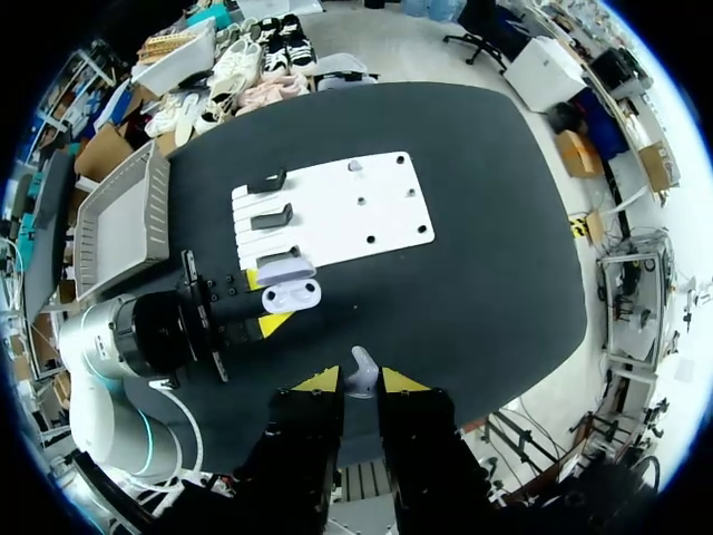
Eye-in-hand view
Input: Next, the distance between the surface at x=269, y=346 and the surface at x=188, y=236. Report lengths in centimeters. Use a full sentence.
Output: From the surface at x=269, y=346 to the surface at x=188, y=236 it is 24 cm.
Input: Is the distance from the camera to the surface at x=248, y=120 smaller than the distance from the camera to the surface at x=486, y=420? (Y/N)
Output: Y
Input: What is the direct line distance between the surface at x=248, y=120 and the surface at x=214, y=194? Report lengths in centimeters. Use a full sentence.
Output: Going straight from the surface at x=248, y=120 to the surface at x=214, y=194 covers 16 cm.
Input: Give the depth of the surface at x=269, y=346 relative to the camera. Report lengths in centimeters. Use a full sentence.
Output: As far as I can tell, the surface at x=269, y=346 is 33 cm from the camera.
